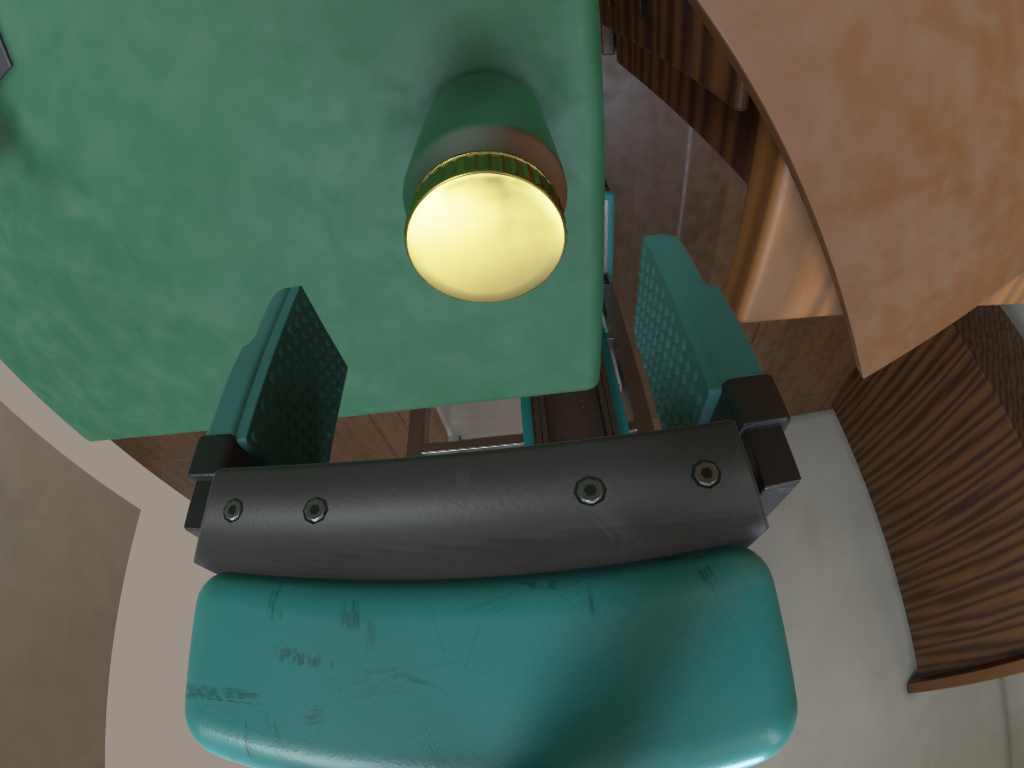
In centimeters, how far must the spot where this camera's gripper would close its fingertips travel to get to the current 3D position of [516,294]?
5.2

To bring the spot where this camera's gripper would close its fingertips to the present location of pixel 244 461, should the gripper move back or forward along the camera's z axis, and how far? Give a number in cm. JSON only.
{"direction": "back", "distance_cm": 4.2}

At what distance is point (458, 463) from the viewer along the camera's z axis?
68 mm

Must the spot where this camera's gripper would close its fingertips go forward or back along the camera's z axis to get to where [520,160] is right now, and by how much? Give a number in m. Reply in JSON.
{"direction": "forward", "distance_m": 0.019}

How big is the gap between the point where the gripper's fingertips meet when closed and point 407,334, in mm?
259

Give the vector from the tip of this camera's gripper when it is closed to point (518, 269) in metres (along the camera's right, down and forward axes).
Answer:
(0.013, -0.021, 0.039)

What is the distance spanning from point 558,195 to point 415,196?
0.057m

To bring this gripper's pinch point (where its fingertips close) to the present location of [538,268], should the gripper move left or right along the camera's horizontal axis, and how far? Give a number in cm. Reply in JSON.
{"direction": "right", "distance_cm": 2.1}

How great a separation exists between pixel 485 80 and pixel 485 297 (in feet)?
0.400

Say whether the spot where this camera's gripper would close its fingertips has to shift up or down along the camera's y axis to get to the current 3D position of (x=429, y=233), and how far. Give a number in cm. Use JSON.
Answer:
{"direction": "up", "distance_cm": 3.1}

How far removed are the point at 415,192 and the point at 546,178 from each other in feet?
0.160

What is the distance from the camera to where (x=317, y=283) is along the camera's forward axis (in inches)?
12.72

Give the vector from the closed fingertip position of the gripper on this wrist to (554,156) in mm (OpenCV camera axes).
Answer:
(27, -68, 34)

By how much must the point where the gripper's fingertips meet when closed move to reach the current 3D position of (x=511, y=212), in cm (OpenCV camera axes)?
(1.0, -3.7, 1.9)

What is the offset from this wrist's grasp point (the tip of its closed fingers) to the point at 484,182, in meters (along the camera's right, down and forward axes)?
(0.002, -0.044, 0.009)

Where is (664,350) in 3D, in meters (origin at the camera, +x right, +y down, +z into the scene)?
(0.037, -0.008, 0.106)

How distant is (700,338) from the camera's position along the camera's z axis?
8.7 cm

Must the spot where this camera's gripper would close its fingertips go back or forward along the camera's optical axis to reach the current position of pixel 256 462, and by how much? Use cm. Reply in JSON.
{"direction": "back", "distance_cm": 3.7}

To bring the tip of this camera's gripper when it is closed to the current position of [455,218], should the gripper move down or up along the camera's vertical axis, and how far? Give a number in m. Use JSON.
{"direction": "up", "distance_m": 0.035}

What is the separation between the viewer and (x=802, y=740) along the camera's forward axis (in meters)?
1.213
